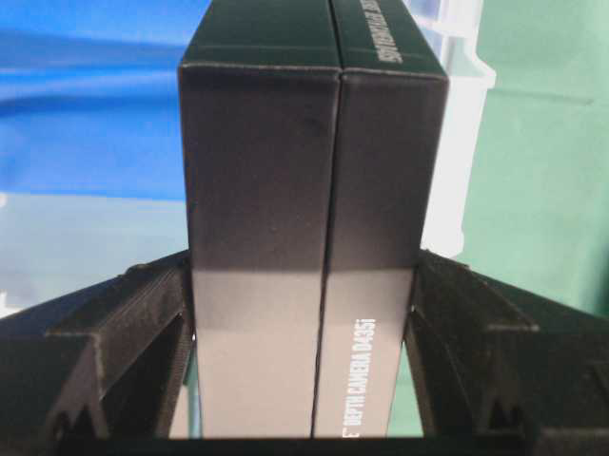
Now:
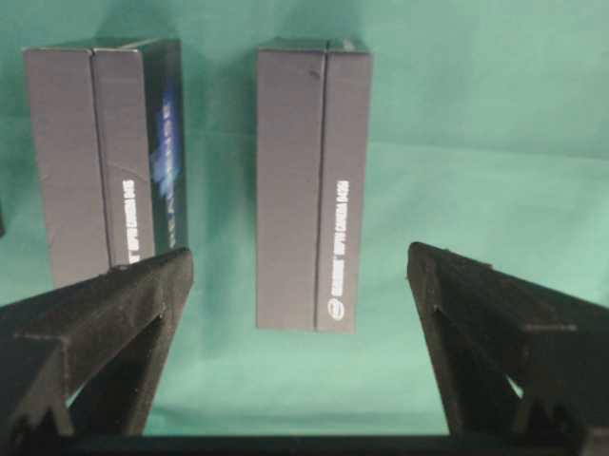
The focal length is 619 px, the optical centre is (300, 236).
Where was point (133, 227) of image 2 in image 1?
out of view
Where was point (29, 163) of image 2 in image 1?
hidden
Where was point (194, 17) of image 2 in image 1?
hidden
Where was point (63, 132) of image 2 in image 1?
hidden
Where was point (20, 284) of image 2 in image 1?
out of view
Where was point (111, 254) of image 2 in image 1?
out of view
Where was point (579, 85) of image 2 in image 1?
hidden
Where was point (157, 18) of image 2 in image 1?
hidden
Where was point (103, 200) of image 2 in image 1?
out of view
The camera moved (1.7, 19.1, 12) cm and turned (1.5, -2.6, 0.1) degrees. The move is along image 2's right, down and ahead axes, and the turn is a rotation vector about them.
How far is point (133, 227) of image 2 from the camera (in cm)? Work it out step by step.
In image 1: out of view, so can't triangulate
Depth by eye ≈ 30.7 cm
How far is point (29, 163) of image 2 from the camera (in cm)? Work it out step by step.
In image 1: hidden, so can't triangulate
Depth by eye ≈ 39.2 cm
